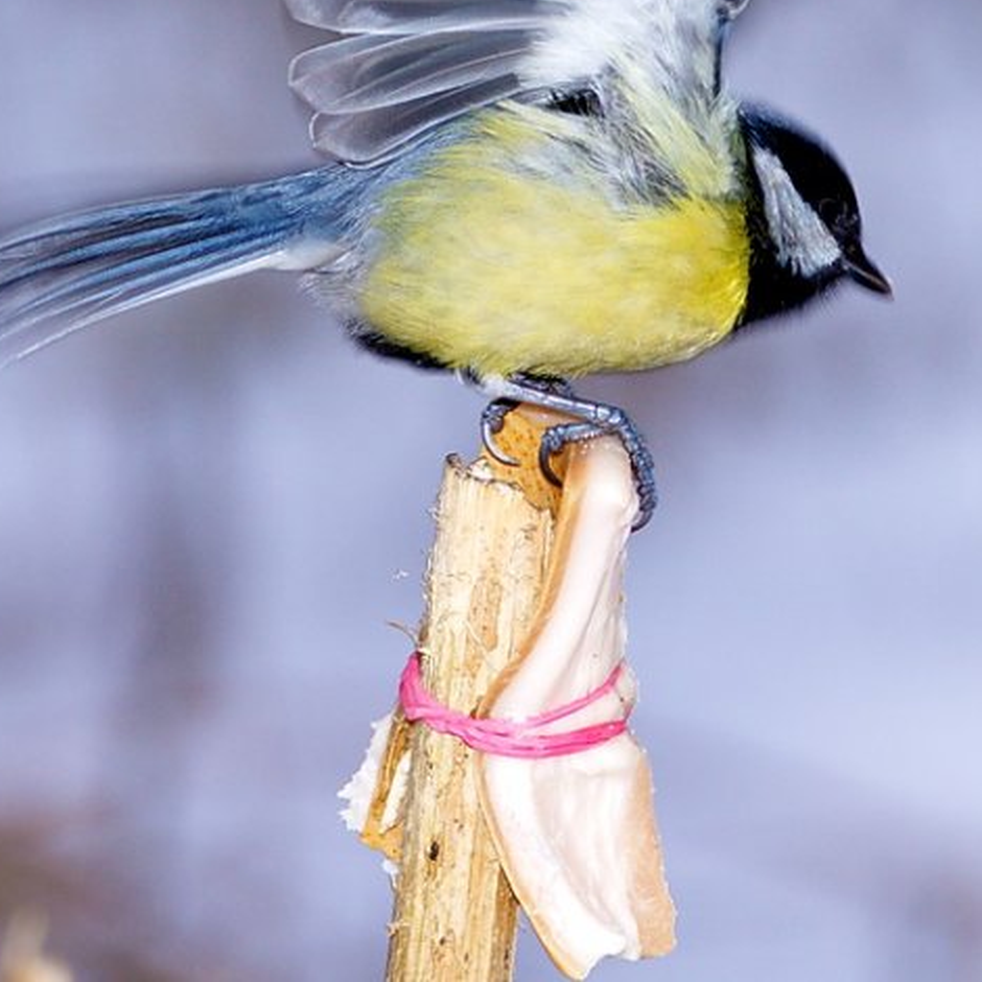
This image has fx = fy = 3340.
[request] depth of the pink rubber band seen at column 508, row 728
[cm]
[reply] The pink rubber band seen at column 508, row 728 sits about 43.2cm away.
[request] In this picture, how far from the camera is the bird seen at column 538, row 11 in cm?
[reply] Looks like 50.2cm.
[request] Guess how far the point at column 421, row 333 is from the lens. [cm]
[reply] Approximately 52.7cm.
